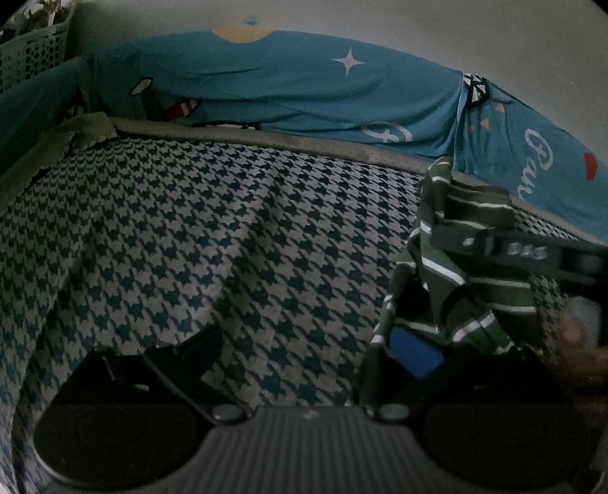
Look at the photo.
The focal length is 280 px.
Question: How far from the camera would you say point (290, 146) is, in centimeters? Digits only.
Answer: 37.4

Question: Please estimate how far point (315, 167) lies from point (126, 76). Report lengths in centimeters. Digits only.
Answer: 38.9

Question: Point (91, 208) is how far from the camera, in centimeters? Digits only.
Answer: 24.5

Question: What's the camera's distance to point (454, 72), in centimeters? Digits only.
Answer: 32.8

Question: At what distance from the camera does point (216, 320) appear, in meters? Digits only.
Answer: 0.189

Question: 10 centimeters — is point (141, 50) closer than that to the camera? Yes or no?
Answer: No.

